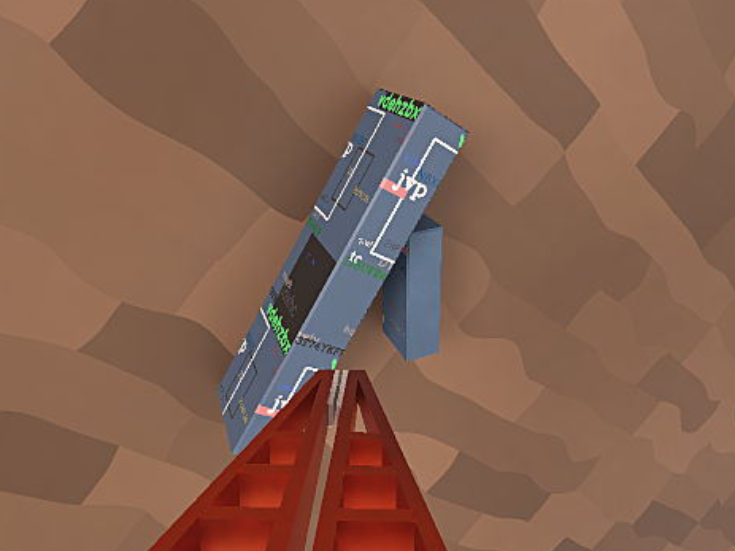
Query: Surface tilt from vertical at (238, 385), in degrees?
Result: 0
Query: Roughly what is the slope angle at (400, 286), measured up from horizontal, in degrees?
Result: 88
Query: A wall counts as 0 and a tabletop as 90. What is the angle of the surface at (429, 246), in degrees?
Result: 90
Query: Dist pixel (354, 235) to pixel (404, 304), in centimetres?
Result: 4.7
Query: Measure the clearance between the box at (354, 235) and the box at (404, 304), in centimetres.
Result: 0.6
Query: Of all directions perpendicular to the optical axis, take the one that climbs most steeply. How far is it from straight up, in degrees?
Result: 56
